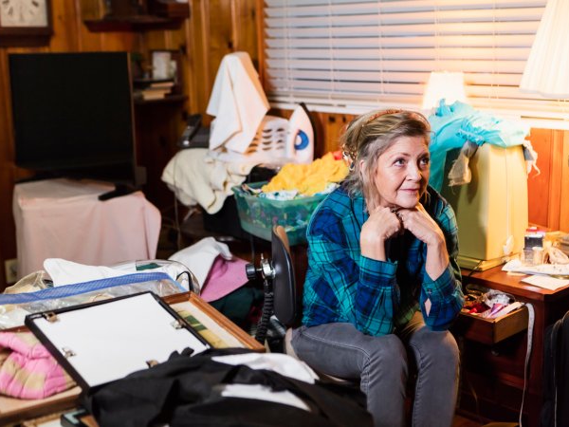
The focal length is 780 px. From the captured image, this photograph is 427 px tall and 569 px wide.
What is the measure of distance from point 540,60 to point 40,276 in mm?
1572

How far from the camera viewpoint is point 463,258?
2519 mm

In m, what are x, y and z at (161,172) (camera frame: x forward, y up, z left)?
(4.27, 0.23, 0.67)

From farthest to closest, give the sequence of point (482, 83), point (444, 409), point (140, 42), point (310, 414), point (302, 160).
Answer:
point (140, 42) → point (302, 160) → point (482, 83) → point (444, 409) → point (310, 414)

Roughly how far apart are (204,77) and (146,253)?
1027mm

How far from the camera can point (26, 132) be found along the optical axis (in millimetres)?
3395

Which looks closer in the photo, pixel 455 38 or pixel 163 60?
pixel 455 38

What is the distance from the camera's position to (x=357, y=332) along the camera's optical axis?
2.05 m

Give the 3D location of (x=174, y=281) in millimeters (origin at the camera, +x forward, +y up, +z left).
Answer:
(1966, -170, 275)

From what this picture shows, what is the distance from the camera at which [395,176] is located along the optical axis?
2.03 metres

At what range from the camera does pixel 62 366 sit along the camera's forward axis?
1487 millimetres

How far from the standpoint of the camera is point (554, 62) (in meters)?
2.28

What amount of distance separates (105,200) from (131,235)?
7.3 inches

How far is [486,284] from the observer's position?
94.3 inches

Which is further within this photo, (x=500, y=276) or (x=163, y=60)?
(x=163, y=60)

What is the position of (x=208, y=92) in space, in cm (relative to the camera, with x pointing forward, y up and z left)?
(394, 61, 38)

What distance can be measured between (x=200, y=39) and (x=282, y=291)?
2.15m

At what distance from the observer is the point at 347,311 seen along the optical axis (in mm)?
2090

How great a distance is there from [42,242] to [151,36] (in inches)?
54.8

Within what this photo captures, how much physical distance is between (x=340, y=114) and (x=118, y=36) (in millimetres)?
1290

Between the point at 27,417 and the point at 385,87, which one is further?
the point at 385,87

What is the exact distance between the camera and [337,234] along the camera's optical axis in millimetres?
2086

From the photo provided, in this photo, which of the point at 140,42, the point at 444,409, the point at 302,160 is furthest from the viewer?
the point at 140,42
